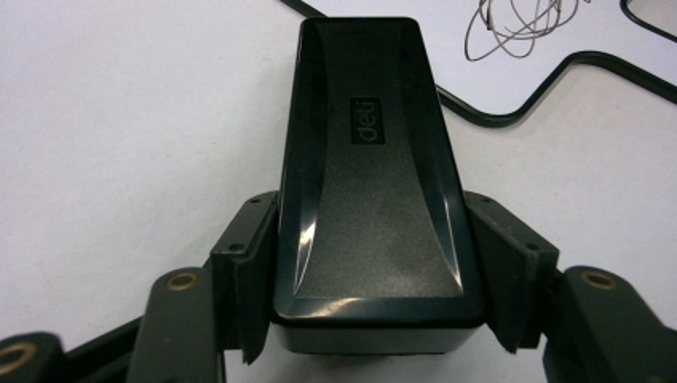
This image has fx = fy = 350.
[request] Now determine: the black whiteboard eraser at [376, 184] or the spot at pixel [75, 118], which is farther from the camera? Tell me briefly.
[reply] Looks like the spot at pixel [75, 118].
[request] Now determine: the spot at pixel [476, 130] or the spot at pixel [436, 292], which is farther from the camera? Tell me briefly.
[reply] Looks like the spot at pixel [476, 130].
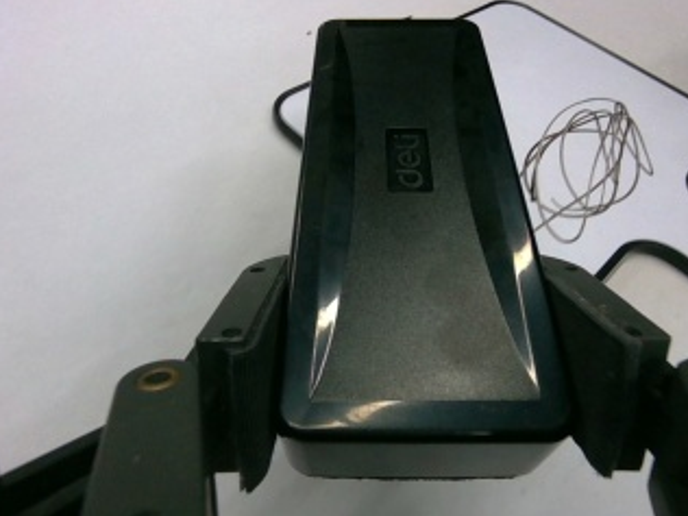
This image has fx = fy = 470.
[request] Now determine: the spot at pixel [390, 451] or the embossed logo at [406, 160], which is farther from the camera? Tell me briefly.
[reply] Looks like the embossed logo at [406, 160].
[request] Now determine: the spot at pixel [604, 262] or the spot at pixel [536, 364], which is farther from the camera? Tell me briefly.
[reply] Looks like the spot at pixel [604, 262].
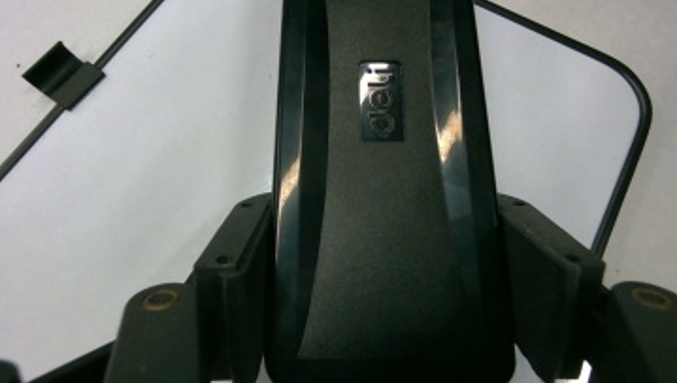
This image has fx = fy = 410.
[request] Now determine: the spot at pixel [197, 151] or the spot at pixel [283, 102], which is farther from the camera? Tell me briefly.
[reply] Looks like the spot at pixel [197, 151].
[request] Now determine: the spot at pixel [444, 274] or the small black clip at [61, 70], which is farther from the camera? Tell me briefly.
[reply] Looks like the small black clip at [61, 70].
